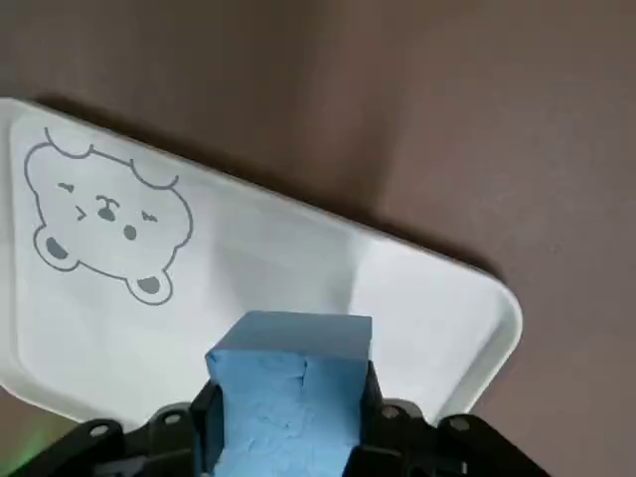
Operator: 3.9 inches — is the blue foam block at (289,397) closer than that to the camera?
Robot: No.
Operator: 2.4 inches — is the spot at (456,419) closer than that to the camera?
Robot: No.
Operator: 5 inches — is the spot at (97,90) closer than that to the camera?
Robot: No.
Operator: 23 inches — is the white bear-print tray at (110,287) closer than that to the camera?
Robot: Yes.
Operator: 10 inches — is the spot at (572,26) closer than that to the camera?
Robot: Yes.
